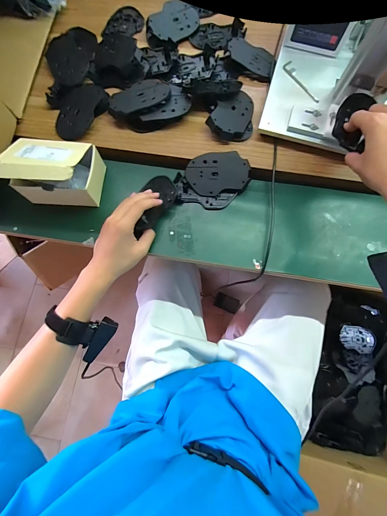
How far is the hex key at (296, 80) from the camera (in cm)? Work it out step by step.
Edge pixels: (287, 62), (316, 103)
True span ≈ 9.6 cm
Apparent span = √((316 − 287)² + (103 − 62)²) = 50 px
Focal length ≈ 250 px
Distance from the camera = focal length × true span / apparent span = 250 × 9.6 / 50 = 48.0 cm
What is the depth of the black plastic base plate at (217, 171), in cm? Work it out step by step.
Edge pixels: (184, 174), (249, 174)
True span ≈ 11.7 cm
Apparent span = 249 − 184 = 65 px
Distance from the camera = focal length × true span / apparent span = 250 × 11.7 / 65 = 45.0 cm
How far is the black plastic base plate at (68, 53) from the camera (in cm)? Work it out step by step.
Edge pixels: (71, 28), (71, 87)
True span ≈ 11.9 cm
Apparent span = 87 − 28 = 59 px
Distance from the camera = focal length × true span / apparent span = 250 × 11.9 / 59 = 50.4 cm
